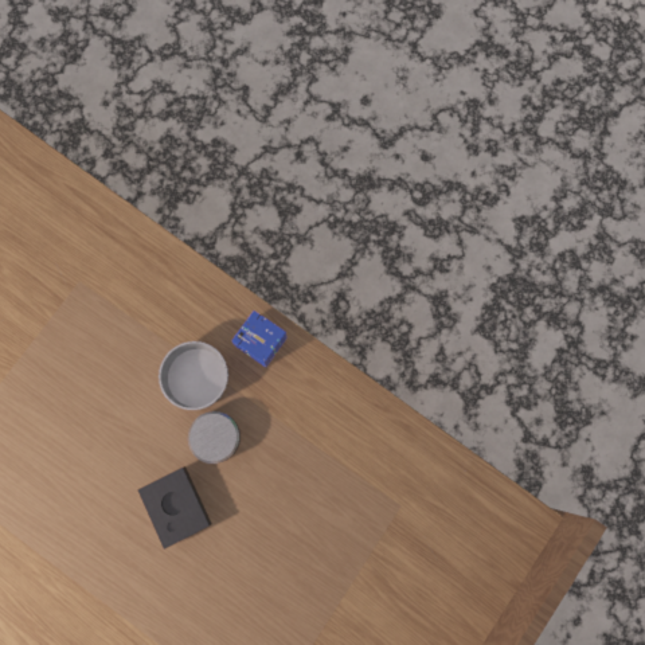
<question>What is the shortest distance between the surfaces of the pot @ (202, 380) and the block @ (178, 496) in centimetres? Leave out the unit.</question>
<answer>9.3</answer>
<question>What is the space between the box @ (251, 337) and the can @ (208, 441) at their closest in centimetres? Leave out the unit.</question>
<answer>10.3</answer>
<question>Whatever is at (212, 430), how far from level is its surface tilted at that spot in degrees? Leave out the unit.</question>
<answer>0</answer>
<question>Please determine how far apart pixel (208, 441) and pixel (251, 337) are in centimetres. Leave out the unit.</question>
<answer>18.4</answer>
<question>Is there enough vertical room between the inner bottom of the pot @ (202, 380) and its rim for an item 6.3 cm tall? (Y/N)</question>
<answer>N</answer>
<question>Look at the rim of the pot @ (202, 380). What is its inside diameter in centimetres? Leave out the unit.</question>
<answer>10.8</answer>
